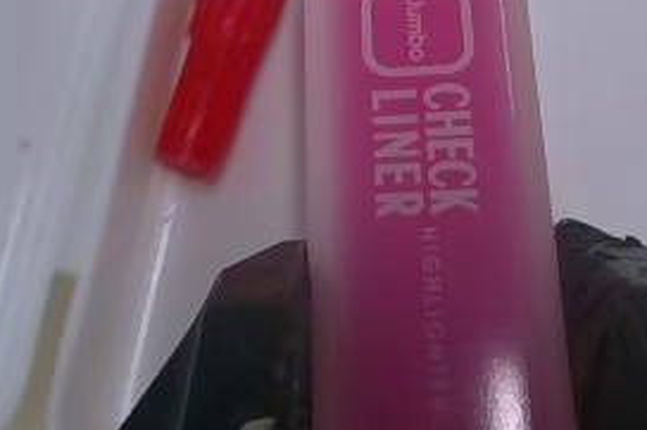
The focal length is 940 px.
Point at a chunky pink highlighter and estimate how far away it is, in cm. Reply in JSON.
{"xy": [434, 165], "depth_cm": 8.9}
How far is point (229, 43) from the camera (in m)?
0.13
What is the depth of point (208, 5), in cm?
13.5
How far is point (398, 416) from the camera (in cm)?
8.1
